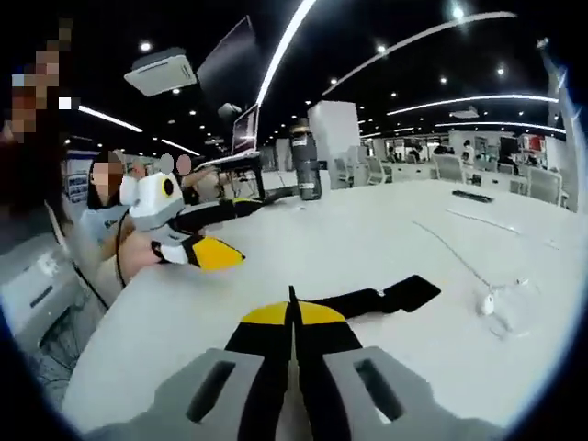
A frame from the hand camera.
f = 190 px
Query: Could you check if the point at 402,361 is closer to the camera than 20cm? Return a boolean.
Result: True
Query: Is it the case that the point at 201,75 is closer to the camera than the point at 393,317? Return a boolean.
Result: False
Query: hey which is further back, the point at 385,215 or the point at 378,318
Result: The point at 385,215.
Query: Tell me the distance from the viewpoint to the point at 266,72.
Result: 263.7cm.
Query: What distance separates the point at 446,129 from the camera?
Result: 374.5cm.
